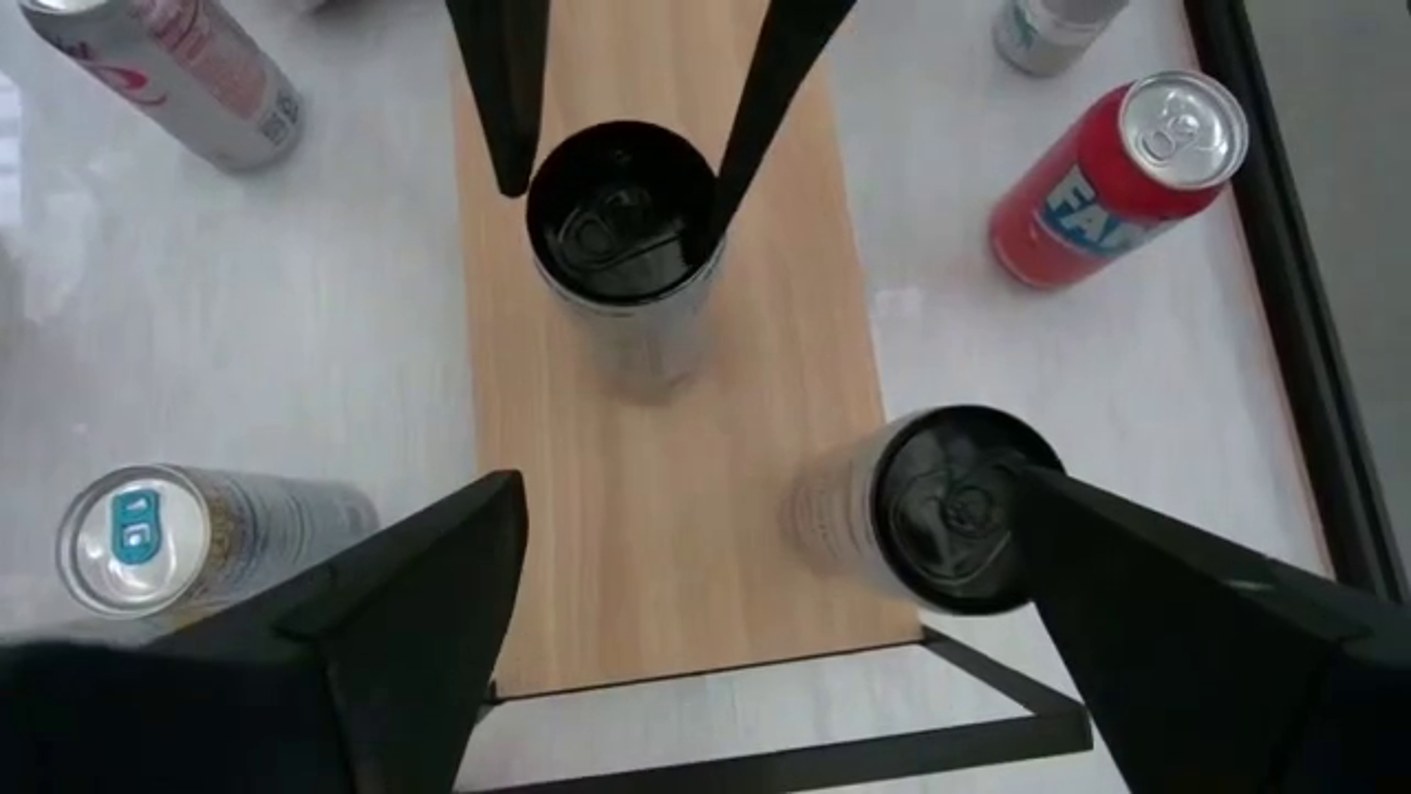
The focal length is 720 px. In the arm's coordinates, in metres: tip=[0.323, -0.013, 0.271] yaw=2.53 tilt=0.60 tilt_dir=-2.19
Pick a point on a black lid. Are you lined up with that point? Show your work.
Black lid: at (953, 464)
Going straight down, the gripper lands at: (729, 555)
Gap right in the picture: about 0.055 m
Gap up in the picture: about 0.020 m
Picture right, in the arm's axes = (cos(yaw), sin(yaw)) = (cos(2.53), sin(2.53)) = (-0.819, 0.574)
Picture up, in the arm's axes = (-sin(yaw), cos(yaw)) = (-0.574, -0.819)
Move = gap right * picture right + gap up * picture up = 0.055 * (-0.819, 0.574) + 0.020 * (-0.574, -0.819) = (-0.057, 0.015) m
Target = tip + move = (0.323, -0.013) + (-0.057, 0.015) = (0.266, 0.002) m
Length of the move = sqrt((-0.057)^2 + 0.015^2) = 0.059 m
Lined up (within 0.02 m)? 0.059 >= 0.02, so no
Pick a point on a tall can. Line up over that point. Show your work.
Tall can: at (184, 537)
Going straight down, the gripper lands at: (729, 555)
Gap right in the picture: about -0.189 m
Gap up in the picture: about 0.003 m
Picture right, in the arm's axes = (cos(yaw), sin(yaw)) = (cos(2.53), sin(2.53)) = (-0.819, 0.574)
Picture up, in the arm's axes = (-sin(yaw), cos(yaw)) = (-0.574, -0.819)
Move = gap right * picture right + gap up * picture up = -0.189 * (-0.819, 0.574) + 0.003 * (-0.574, -0.819) = (0.153, -0.111) m
Target = tip + move = (0.323, -0.013) + (0.153, -0.111) = (0.476, -0.124) m
Length of the move = sqrt(0.153^2 + (-0.111)^2) = 0.189 m
Lined up before moving (within 0.02 m)? 0.189 >= 0.02, so no
